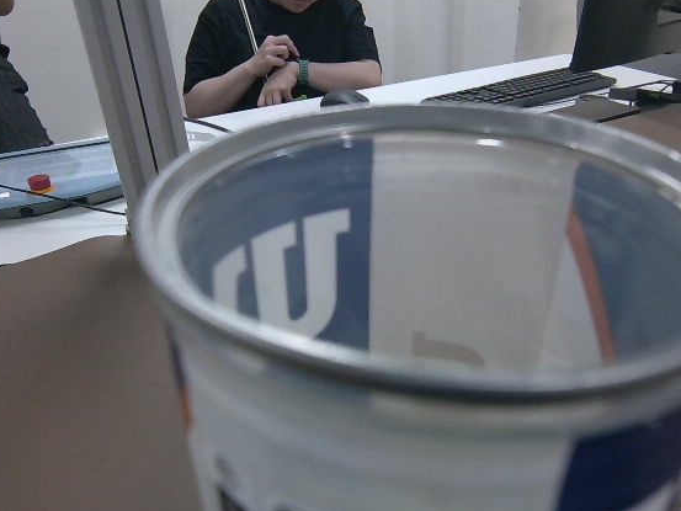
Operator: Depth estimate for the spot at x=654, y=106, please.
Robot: 990mm
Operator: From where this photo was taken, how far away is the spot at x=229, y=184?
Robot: 196mm
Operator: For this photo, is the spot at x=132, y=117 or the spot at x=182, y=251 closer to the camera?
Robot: the spot at x=182, y=251
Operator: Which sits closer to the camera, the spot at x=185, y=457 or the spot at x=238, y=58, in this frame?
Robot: the spot at x=185, y=457
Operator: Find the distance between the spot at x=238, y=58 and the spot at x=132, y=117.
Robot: 1146mm
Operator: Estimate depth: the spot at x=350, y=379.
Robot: 78mm
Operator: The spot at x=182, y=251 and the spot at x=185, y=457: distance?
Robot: 236mm
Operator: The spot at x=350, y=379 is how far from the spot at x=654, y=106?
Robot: 1102mm
